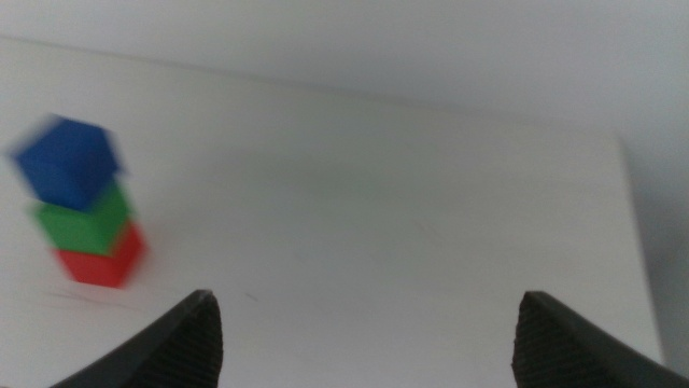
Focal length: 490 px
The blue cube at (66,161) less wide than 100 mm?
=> yes
